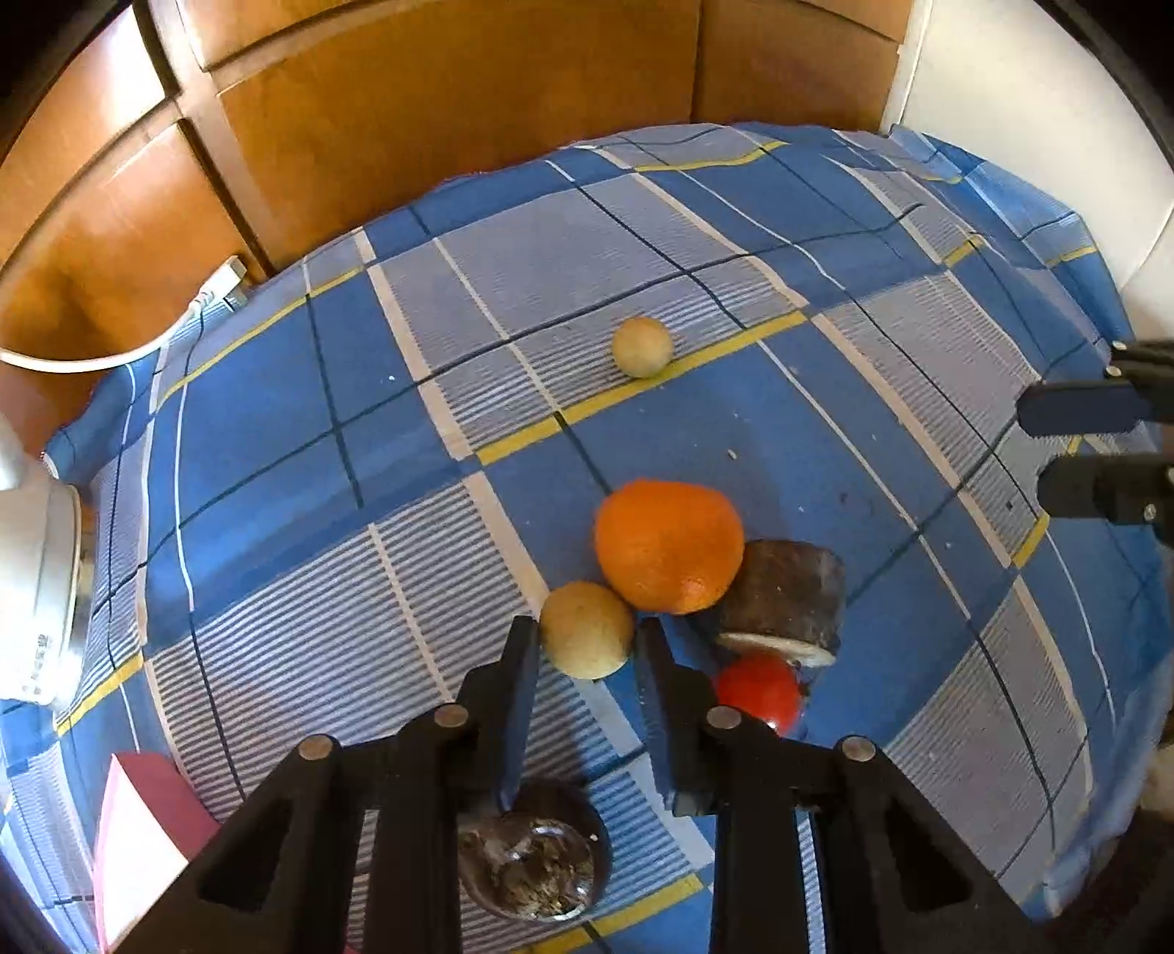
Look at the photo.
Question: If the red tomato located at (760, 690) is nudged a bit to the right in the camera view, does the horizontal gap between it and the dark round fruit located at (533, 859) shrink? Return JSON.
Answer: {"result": "no"}

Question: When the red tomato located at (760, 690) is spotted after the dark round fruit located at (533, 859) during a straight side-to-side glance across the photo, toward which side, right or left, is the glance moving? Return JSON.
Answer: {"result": "right"}

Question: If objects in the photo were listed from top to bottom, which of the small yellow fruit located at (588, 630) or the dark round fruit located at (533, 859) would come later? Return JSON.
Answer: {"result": "the dark round fruit"}

